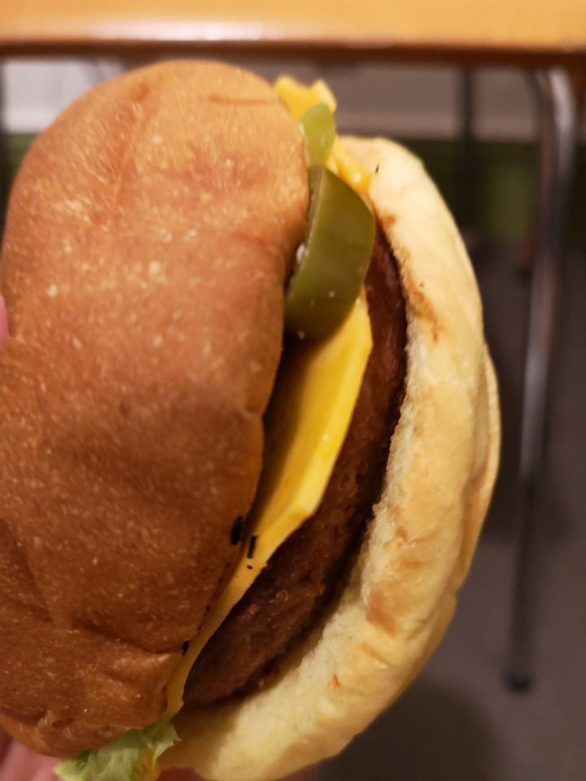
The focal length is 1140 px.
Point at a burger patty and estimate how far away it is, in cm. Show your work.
Position in the image: (328, 525)
Endpoints: (220, 698), (393, 259)
Apparent span = √((393 − 220)² + (698 − 259)²) = 472 px
Physical span ≈ 9.2 cm
Distance = focal length × physical span ÷ apparent span = 1140 × 9.2 ÷ 472 = 22.2 cm
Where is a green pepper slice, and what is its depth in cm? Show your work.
Position in the image: (329, 258)
Endpoints: (312, 338), (343, 181)
Apparent span = √((343 − 312)² + (338 − 181)²) = 160 px
Physical span ≈ 2.9 cm
Distance = focal length × physical span ÷ apparent span = 1140 × 2.9 ÷ 160 = 20.7 cm
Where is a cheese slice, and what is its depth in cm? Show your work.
Position in the image: (294, 459)
Endpoints: (173, 713), (362, 296)
Apparent span = √((362 − 173)² + (713 − 296)²) = 458 px
Physical span ≈ 8.3 cm
Distance = focal length × physical span ÷ apparent span = 1140 × 8.3 ÷ 458 = 20.7 cm
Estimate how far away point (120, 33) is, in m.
0.316
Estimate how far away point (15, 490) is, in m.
0.201
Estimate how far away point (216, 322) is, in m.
0.190
